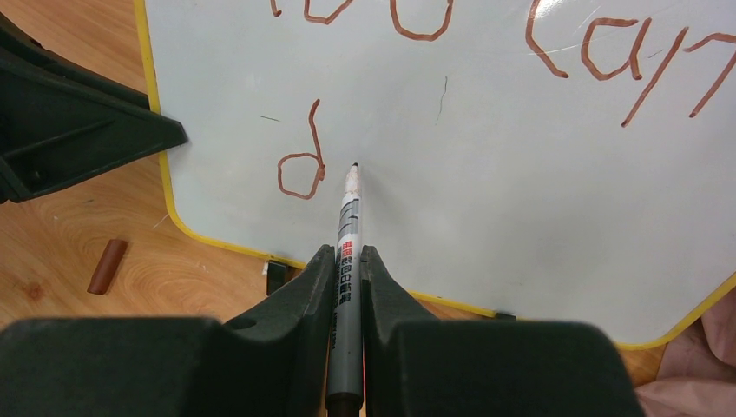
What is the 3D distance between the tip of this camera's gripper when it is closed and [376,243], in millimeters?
91

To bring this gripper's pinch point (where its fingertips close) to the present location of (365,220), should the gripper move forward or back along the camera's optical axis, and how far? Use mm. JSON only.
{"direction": "forward", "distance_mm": 81}

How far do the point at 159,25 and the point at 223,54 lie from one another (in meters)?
0.034

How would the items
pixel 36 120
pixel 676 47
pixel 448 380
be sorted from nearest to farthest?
pixel 448 380
pixel 676 47
pixel 36 120

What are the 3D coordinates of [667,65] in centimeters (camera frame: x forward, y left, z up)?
(16.0, -13.1, 6.1)

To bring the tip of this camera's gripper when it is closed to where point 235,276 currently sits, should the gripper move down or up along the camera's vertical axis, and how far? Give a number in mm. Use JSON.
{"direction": "down", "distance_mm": 35}

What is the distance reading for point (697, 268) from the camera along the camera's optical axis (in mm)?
211

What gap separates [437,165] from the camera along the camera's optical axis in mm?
202

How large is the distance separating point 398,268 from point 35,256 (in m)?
0.278

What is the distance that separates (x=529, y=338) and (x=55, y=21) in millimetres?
475

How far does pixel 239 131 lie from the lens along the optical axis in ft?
0.684

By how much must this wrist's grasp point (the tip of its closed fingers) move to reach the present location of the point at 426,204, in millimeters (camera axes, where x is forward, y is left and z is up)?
(68, -42, 20)

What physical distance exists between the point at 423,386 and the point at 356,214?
0.134 meters

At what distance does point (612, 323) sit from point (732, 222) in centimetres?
9.1

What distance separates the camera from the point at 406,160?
0.203 m

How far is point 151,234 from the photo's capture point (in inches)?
11.51

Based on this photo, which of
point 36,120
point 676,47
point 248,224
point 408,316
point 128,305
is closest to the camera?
point 408,316

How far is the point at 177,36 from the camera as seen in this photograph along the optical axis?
0.183m

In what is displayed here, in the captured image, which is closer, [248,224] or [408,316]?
[408,316]

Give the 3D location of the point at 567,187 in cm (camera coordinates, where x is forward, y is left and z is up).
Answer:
(19.8, -10.8, 1.0)

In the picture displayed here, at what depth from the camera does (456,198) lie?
0.696 ft

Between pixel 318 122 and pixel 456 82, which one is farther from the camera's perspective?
pixel 318 122

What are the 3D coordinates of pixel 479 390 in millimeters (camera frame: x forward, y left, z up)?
(31, -9, -15)

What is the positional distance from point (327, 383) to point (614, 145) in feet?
0.580

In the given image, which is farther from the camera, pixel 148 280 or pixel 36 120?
pixel 148 280

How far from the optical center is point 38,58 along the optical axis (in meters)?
0.188

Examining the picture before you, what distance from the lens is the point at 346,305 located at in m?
0.110
